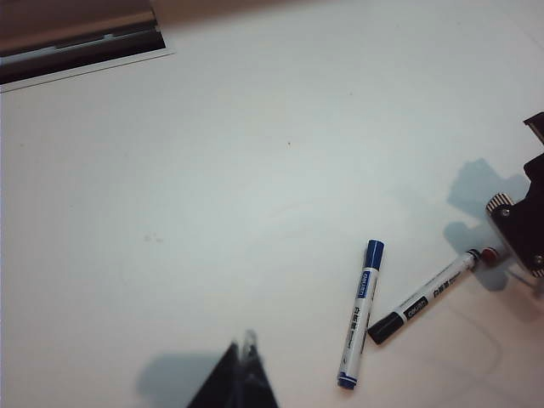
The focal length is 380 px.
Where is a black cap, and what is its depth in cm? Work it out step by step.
Location: (386, 326)
Endpoints: (371, 338), (400, 316)
Size in pixels = sqrt((400 - 371)^2 + (338 - 316)^2) = 36 px
True size ≈ 3.4 cm
Depth = focal length * true size / size in pixels = 380 * 3.4 / 36 = 35.9 cm
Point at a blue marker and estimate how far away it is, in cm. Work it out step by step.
Location: (350, 363)
Endpoints: (345, 388), (375, 240)
Size in pixels = sqrt((375 - 345)^2 + (388 - 240)^2) = 151 px
True size ≈ 14.4 cm
Depth = focal length * true size / size in pixels = 380 * 14.4 / 151 = 36.2 cm
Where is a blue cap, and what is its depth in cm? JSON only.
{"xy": [375, 250], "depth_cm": 39.6}
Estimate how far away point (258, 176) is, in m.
0.450
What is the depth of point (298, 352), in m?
0.358
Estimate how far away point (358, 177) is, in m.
0.454
